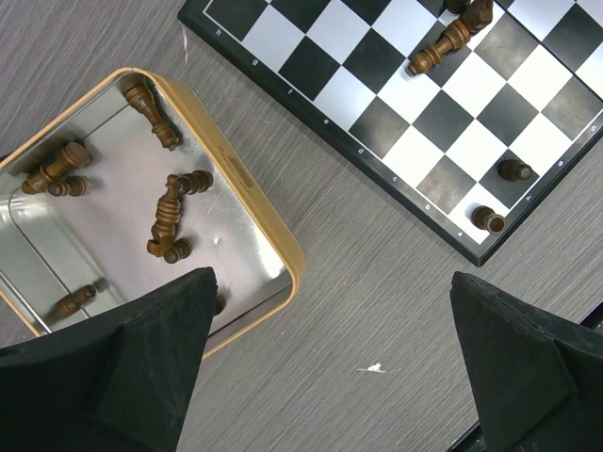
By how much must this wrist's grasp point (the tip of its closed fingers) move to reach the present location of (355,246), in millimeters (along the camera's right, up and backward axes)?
(32, 3, -171)

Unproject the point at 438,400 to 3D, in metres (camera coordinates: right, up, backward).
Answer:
(0.117, -0.150, -0.337)

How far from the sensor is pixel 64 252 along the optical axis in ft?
1.152

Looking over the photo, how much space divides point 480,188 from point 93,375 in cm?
27.0

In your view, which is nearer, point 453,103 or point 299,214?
point 453,103

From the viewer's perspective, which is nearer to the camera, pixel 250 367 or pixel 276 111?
pixel 276 111

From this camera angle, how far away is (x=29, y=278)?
0.327 metres

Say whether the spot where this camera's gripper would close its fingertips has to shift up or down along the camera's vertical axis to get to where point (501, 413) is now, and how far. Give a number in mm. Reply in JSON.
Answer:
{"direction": "down", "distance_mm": 29}

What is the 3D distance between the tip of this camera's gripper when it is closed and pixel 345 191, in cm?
17.1

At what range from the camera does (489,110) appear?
271 millimetres

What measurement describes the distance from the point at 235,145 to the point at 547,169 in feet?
0.756

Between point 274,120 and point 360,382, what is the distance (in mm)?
227

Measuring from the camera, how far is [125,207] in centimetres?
33.6

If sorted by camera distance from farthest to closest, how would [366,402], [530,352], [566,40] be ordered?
[366,402], [566,40], [530,352]

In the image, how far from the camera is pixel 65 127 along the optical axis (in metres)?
0.291

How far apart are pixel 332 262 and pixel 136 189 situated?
164mm

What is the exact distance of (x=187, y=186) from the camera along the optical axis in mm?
285

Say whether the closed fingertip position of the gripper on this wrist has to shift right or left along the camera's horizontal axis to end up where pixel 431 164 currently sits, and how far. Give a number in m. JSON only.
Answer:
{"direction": "right", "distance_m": 0.082}

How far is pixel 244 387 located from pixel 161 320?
10.89 inches

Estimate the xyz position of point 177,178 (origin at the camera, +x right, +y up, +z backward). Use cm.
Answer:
(-8.2, 3.2, -28.2)

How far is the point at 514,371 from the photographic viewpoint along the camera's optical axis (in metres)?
0.091

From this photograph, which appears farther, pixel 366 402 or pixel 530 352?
pixel 366 402

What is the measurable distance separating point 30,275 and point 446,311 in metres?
0.326

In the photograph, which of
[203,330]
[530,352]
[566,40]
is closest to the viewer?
[530,352]

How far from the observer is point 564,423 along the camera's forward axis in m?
0.070

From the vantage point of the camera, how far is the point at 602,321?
0.305 meters

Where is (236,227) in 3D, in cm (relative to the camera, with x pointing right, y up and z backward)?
(-5.0, -0.1, -32.7)
